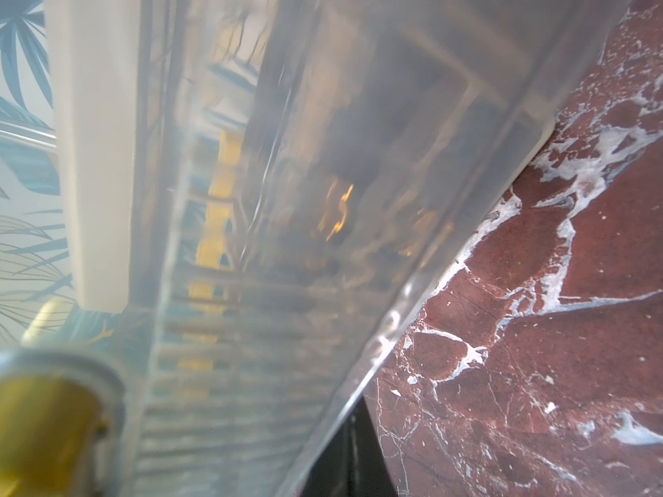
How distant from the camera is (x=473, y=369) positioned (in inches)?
8.40

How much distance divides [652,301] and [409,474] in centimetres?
22.6

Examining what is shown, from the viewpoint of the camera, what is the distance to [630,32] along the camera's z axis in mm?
154

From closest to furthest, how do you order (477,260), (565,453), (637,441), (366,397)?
(637,441) < (565,453) < (477,260) < (366,397)

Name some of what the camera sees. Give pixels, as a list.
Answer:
- blurred gold knob (27,430)

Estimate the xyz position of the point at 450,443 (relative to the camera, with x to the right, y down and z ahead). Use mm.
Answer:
(96, 146, 222)

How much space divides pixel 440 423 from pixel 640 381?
139 mm

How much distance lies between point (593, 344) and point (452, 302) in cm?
9.7

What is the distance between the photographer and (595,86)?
0.544ft

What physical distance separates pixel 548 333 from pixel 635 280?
2.05 inches

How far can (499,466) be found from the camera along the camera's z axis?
188 millimetres

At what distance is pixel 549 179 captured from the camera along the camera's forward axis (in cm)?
18.3

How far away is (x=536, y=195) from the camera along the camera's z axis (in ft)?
0.620

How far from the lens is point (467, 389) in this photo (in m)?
0.216

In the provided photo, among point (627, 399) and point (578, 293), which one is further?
point (578, 293)

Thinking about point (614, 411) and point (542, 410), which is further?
point (542, 410)

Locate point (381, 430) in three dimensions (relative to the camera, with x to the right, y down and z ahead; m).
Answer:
(0.053, 0.179, 0.295)

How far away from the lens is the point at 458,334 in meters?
0.228
